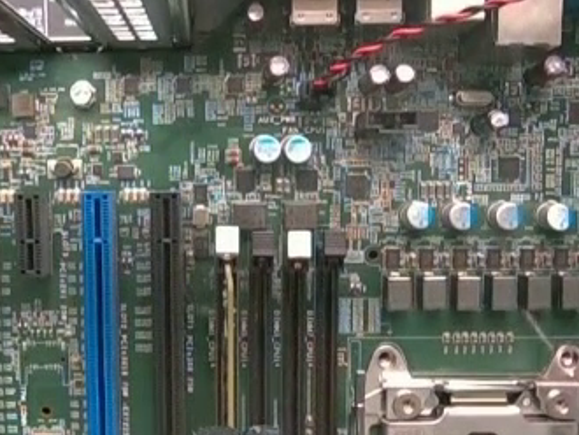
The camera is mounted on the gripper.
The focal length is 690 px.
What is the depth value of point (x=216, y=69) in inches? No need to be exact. In camera coordinates, point (x=216, y=69) has a depth of 8 inches.
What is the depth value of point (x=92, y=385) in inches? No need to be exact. In camera coordinates, point (x=92, y=385) has a depth of 8 inches.
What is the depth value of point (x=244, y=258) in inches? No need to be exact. In camera coordinates, point (x=244, y=258) has a depth of 8 inches.
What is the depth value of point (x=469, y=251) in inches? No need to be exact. In camera coordinates, point (x=469, y=251) has a depth of 9 inches.
